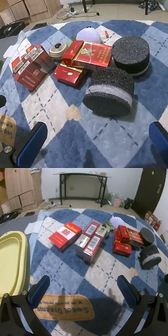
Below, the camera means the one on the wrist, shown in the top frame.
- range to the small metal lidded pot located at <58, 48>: 30 cm
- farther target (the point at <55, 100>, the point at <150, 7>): The point at <150, 7>
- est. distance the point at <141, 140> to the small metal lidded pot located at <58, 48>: 27 cm
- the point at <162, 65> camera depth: 22 cm
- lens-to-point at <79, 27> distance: 38 cm
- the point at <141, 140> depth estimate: 17 cm
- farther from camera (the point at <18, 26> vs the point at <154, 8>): The point at <18, 26>
